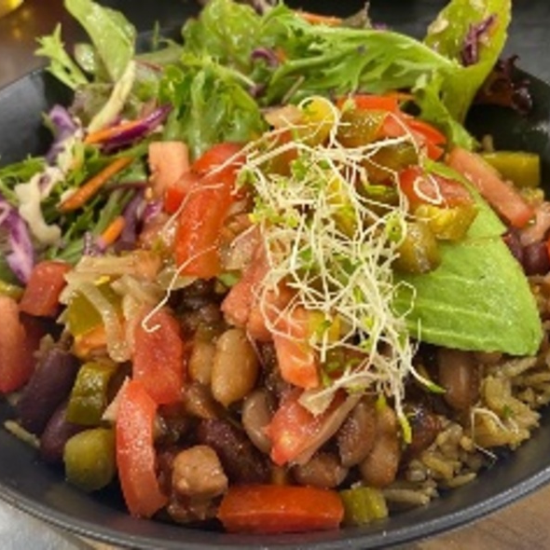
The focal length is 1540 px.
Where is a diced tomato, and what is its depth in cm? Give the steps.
Location: (137, 449)
Edge pixels: (131, 379), (143, 516)
Apparent size = sqrt((143 - 131)^2 + (516 - 379)^2) = 138 px
True size ≈ 3.0 cm
Depth = focal length * true size / apparent size = 1540 * 3.0 / 138 = 33.5 cm
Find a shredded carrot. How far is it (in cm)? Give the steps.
Location: (93, 185)
Edge pixels: (61, 211), (131, 157)
Apparent size = sqrt((131 - 61)^2 + (211 - 157)^2) = 88 px
True size ≈ 2.4 cm
Depth = focal length * true size / apparent size = 1540 * 2.4 / 88 = 42.0 cm
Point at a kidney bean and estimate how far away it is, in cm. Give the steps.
Location: (47, 389)
Edge pixels: (25, 428), (67, 351)
Apparent size = sqrt((67 - 25)^2 + (428 - 351)^2) = 88 px
True size ≈ 2.0 cm
Depth = focal length * true size / apparent size = 1540 * 2.0 / 88 = 35.0 cm
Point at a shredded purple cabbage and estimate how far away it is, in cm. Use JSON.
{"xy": [6, 233], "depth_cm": 41.3}
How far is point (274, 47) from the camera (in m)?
0.439
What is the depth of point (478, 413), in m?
0.353
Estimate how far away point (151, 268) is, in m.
0.369
